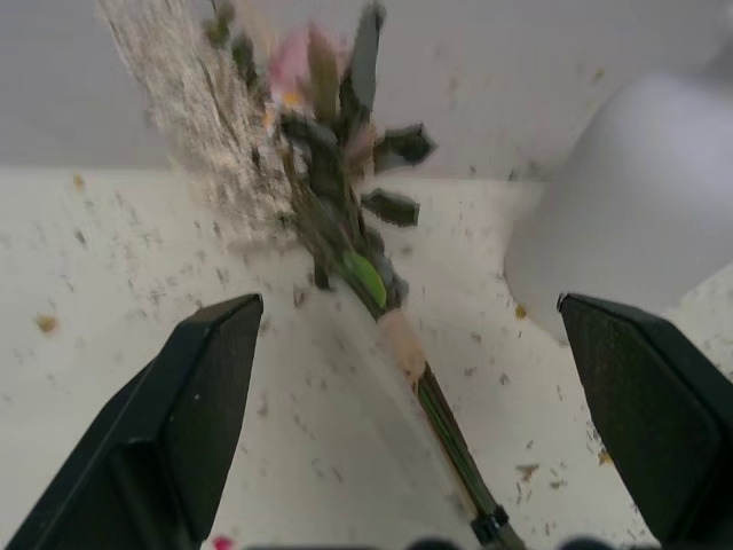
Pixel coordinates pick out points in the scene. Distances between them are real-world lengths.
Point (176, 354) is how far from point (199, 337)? 0.5 centimeters
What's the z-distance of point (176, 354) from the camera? 7.1 centimeters
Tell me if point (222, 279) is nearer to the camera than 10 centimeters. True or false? False
